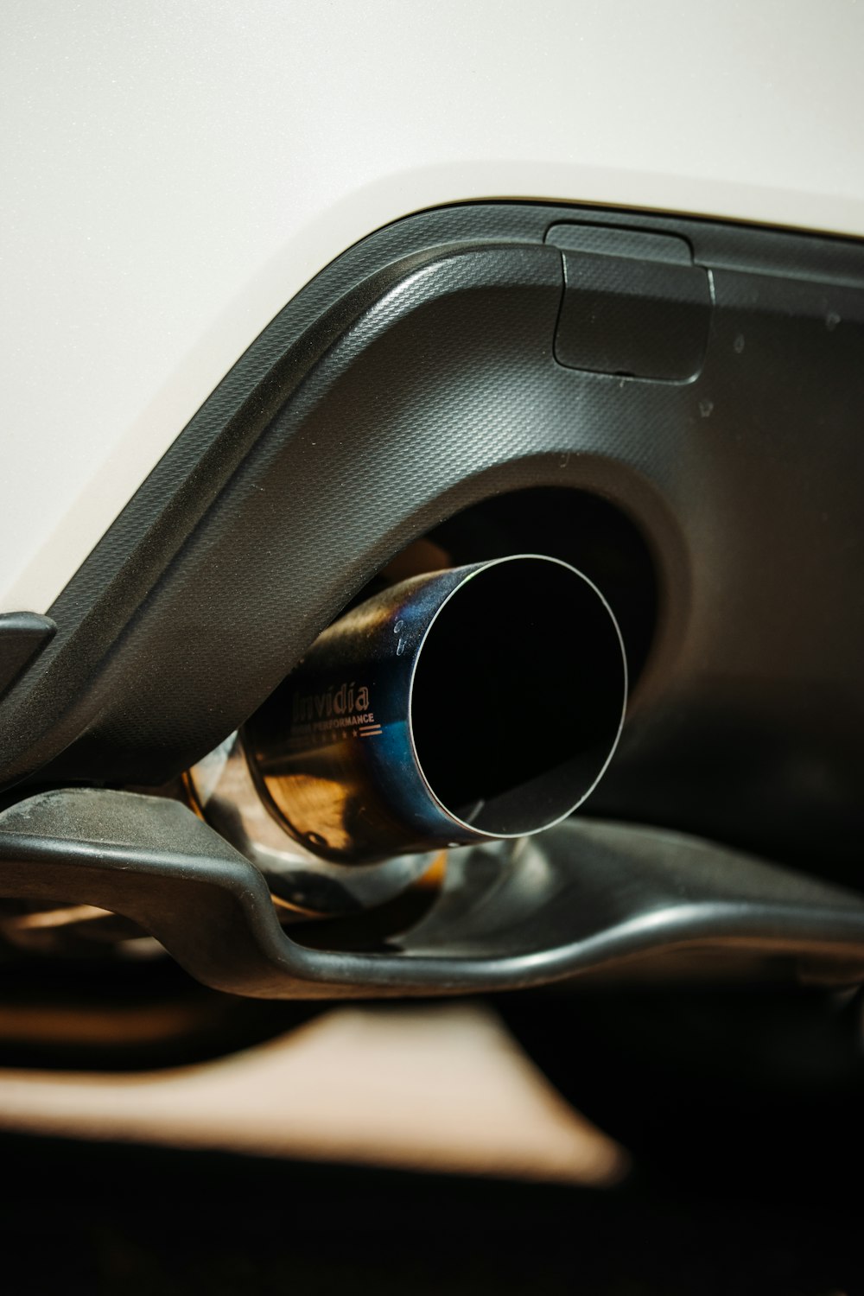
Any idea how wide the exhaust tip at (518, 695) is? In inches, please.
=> roughly 4 in
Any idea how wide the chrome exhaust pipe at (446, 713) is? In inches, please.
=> roughly 4 in
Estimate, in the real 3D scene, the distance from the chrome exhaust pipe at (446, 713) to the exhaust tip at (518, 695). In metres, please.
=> About 0.04 m, straight-line.
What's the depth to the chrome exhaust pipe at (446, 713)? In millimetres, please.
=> 751 mm, roughly.
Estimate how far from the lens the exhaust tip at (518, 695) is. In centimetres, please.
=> Maybe 73 cm.
